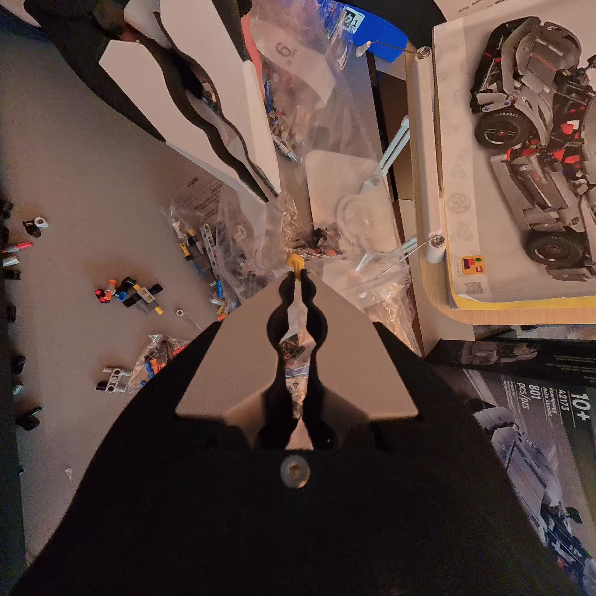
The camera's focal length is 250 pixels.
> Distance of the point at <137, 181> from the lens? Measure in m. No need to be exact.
About 0.28 metres
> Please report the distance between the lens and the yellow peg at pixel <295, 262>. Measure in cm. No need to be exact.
About 15 centimetres
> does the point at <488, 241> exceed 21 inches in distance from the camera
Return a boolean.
False
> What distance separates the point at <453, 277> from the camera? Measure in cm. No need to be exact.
About 22 centimetres
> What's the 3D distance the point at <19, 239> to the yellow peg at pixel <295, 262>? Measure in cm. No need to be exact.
About 28 centimetres
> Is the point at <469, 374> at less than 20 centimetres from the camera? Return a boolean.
False
